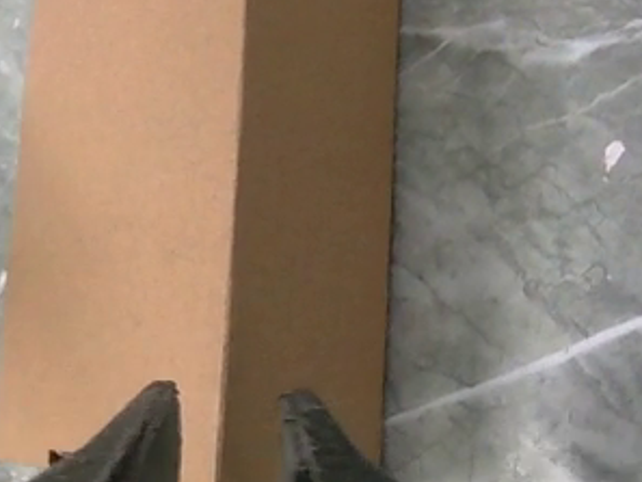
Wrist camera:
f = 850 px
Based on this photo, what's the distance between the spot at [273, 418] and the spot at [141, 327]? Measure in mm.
roughly 36 mm
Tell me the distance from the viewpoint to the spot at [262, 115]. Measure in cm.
It's roughly 17.6 cm from the lens.
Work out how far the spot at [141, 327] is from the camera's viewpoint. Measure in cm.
I'd say 18.1 cm.
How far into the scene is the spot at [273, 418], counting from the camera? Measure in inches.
The spot at [273, 418] sits about 6.7 in away.
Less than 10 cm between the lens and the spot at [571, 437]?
No.
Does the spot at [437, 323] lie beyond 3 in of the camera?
Yes.
